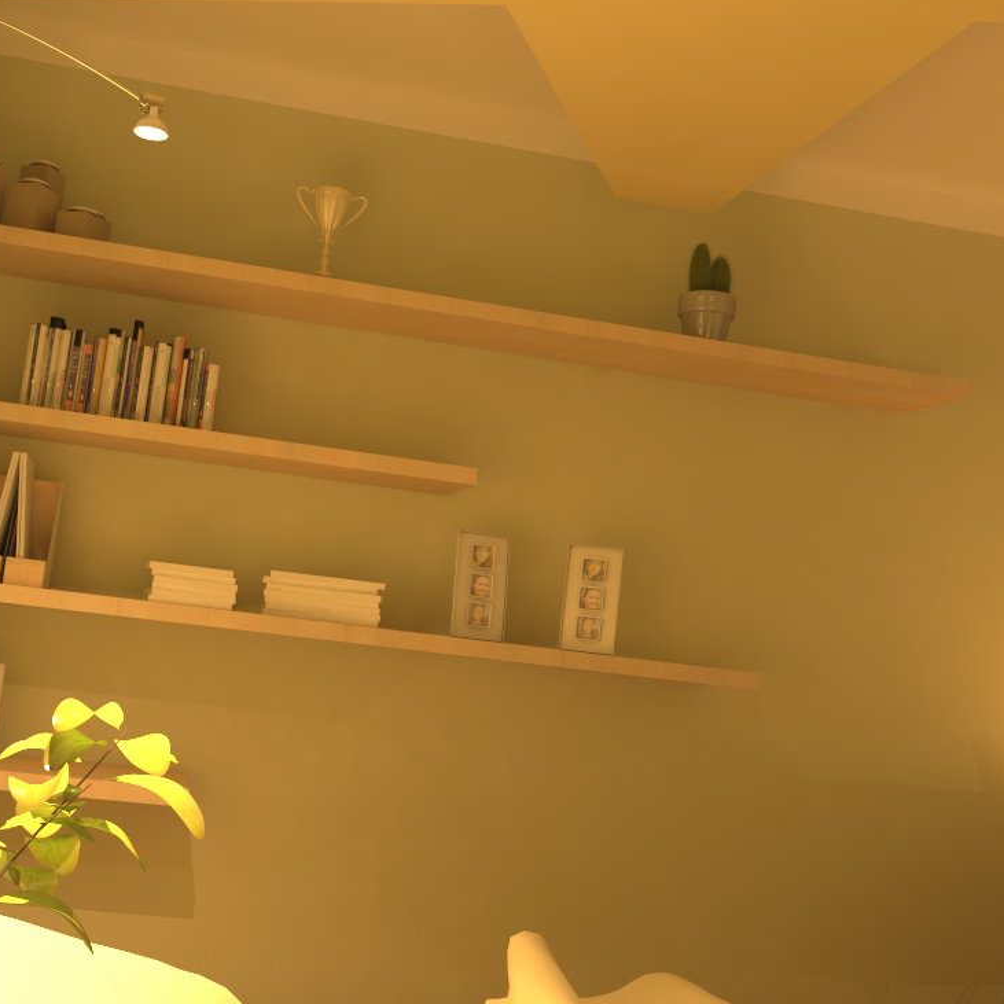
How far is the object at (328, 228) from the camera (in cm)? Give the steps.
Edges: (331, 185), (331, 276)
Actual size ≈ 22.8 cm
Size in pixels = 276 − 185 = 91 px
Focal length ≈ 1220 px
Distance from the camera = focal length × actual size ÷ size in pixels = 1220 × 22.8 ÷ 91 = 305.7 cm
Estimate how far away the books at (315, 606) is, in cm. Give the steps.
Edges: (265, 601), (380, 610)
Actual size ≈ 27.8 cm
Size in pixels = √((380 − 265)² + (610 − 601)²) = 115 px
Distance from the camera = focal length × actual size ÷ size in pixels = 1220 × 27.8 ÷ 115 = 294.9 cm
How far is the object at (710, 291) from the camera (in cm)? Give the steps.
Edges: (704, 243), (690, 335)
Actual size ≈ 24.1 cm
Size in pixels = √((704 − 690)² + (335 − 243)²) = 93 px
Distance from the camera = focal length × actual size ÷ size in pixels = 1220 × 24.1 ÷ 93 = 316.2 cm
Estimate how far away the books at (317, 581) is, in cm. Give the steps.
Edges: (266, 576), (384, 589)
Actual size ≈ 28.7 cm
Size in pixels = √((384 − 266)² + (589 − 576)²) = 119 px
Distance from the camera = focal length × actual size ÷ size in pixels = 1220 × 28.7 ÷ 119 = 294.2 cm
